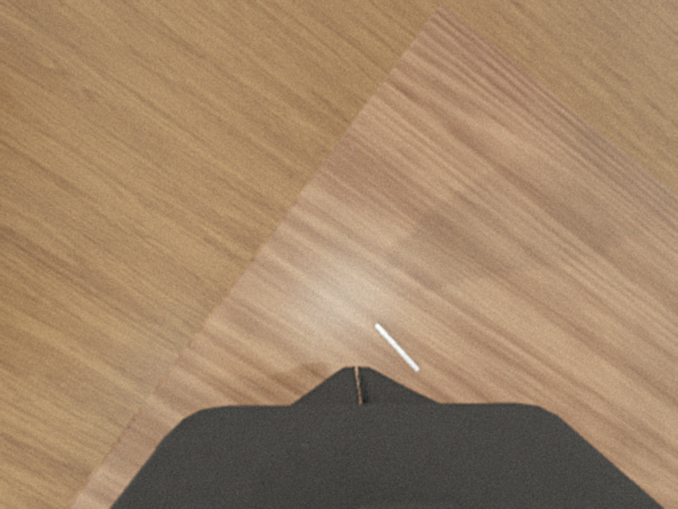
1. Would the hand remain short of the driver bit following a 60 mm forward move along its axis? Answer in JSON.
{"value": false}
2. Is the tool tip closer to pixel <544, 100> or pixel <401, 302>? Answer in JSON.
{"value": "pixel <401, 302>"}
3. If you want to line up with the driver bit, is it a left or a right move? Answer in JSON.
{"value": "right"}
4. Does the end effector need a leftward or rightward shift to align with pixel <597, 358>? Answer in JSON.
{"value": "right"}
